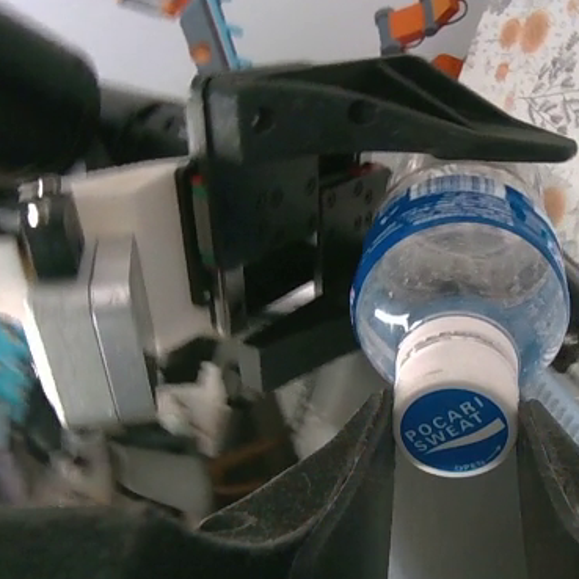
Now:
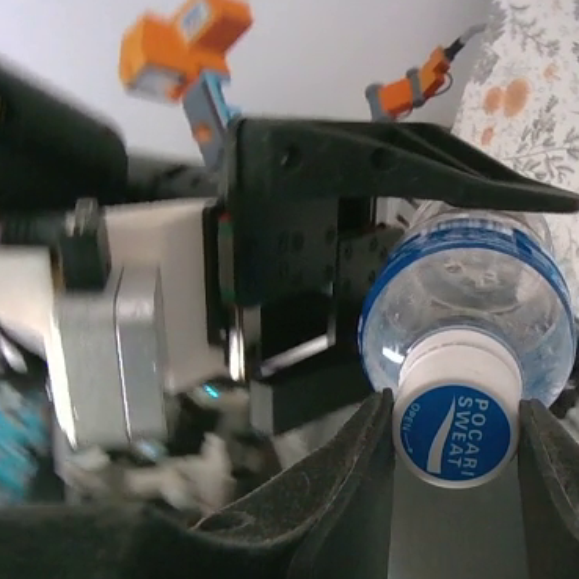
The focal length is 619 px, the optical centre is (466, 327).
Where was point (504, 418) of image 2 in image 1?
moved
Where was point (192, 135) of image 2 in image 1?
[189, 55]
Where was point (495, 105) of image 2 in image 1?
[512, 39]
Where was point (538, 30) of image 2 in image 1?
out of view
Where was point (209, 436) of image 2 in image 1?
[206, 365]
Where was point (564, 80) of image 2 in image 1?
out of view
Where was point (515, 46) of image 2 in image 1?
out of view
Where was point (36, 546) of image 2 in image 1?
on the gripper
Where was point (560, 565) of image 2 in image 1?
on the gripper
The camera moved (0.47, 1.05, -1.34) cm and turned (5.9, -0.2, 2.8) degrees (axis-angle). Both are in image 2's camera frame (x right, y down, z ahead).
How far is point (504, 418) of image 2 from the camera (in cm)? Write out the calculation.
Same point in image 1: it moved, so can't triangulate
Depth ~ 13.2 cm
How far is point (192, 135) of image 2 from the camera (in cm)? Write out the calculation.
Same point in image 1: (189, 55)
Lens distortion: small
With the camera's turn undone = (189, 55) rotated by (-5.9, 0.2, -2.8) degrees = (191, 141)
Parallax in y = 141 - 135 = 6 px, too small to triangulate
Depth ~ 67.5 cm
